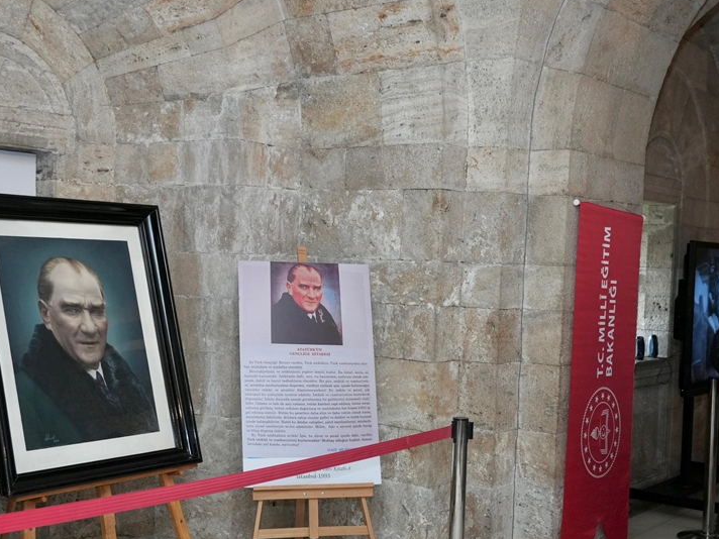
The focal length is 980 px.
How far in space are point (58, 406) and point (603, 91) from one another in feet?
8.57

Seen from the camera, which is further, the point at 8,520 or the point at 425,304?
the point at 425,304

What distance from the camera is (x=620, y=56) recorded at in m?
4.29

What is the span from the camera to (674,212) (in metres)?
6.45

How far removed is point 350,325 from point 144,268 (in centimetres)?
88

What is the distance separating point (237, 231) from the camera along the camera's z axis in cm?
430

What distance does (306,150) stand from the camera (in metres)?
4.51

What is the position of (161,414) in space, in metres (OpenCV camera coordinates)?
(-0.74, 0.54, 3.60)

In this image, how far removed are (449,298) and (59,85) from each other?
6.44 ft

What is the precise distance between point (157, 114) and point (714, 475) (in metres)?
3.48

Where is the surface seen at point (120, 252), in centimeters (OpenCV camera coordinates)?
(-89, -6, 366)

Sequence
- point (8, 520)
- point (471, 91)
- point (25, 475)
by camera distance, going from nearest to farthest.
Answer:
point (8, 520)
point (25, 475)
point (471, 91)

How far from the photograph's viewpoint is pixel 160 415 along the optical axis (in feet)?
11.8

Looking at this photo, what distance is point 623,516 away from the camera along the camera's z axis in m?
4.55

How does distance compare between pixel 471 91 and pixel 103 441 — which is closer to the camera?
pixel 103 441

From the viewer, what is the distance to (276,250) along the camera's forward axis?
175 inches

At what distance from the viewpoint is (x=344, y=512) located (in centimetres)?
437

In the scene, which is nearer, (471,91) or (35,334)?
(35,334)

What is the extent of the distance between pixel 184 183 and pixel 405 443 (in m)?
1.58

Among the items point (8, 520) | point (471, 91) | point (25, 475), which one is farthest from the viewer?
point (471, 91)

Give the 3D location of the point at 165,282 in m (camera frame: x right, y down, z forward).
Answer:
(-0.75, 0.05, 3.75)

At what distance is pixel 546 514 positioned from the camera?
162 inches

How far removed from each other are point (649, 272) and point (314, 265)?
3.13 m
